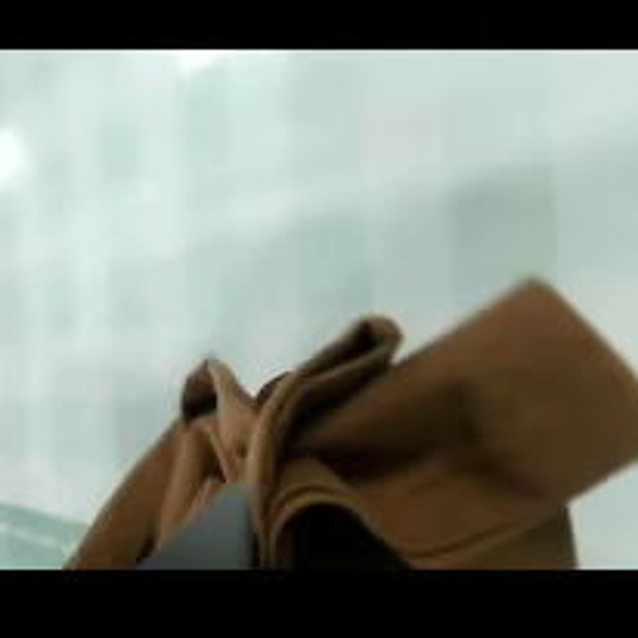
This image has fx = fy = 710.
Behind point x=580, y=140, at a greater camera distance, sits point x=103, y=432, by one hundred eighty-six millimetres.
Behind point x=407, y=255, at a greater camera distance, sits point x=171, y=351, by ninety-seven millimetres.
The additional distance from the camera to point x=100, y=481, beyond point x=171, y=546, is two hundred eighty-five millimetres.
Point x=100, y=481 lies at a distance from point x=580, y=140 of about three hundred twenty-five millimetres.
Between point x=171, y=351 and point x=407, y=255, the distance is one hundred fifty-five millimetres.
